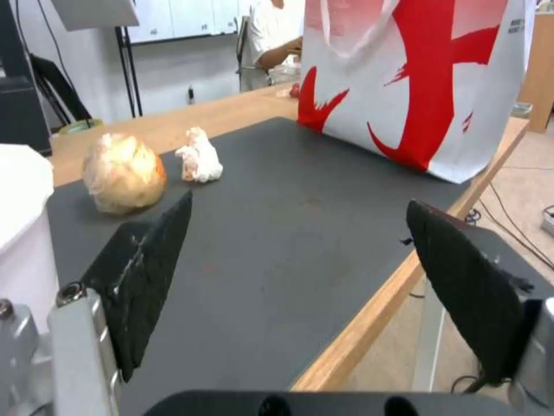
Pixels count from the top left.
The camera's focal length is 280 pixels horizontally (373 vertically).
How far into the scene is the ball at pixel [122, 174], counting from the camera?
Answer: 29.8 centimeters
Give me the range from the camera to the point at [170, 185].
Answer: 38.0 centimeters
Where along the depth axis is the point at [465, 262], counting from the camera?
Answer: 8.9 centimeters
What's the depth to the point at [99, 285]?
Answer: 7.5 centimeters
